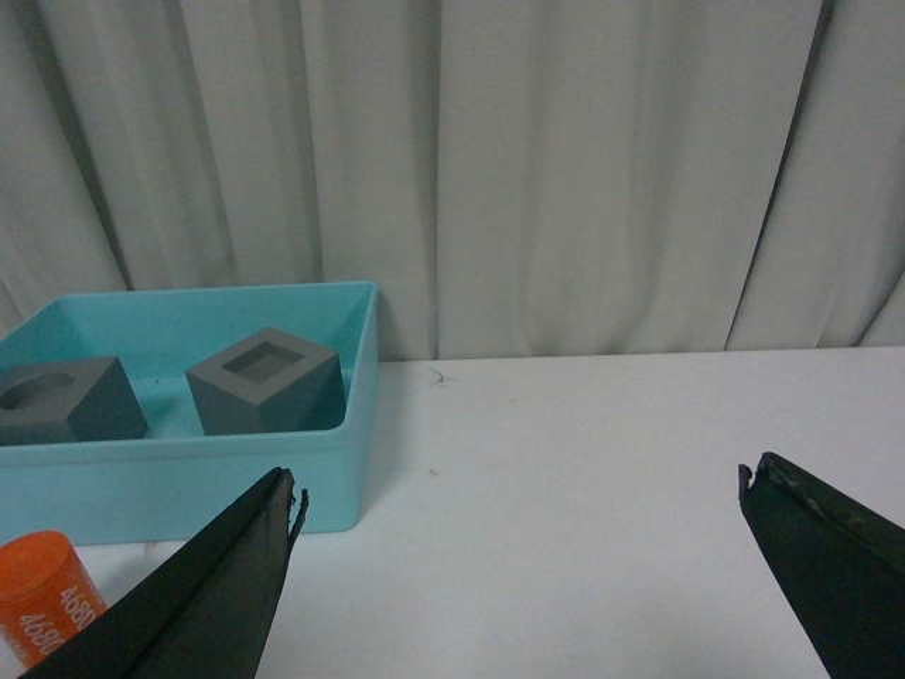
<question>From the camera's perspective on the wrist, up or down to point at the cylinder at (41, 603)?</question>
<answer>To be aimed dead at the cylinder at (41, 603), I should move in my camera view down.</answer>
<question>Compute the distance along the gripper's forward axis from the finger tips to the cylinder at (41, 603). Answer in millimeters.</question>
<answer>Moving straight along its axis, the tool tip reaches the level of the cylinder at (41, 603) after 114mm.</answer>
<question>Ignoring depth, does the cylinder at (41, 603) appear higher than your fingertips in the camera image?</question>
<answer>No.</answer>
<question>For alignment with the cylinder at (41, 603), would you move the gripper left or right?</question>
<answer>Relative to the gripper, the cylinder at (41, 603) is on the left.</answer>
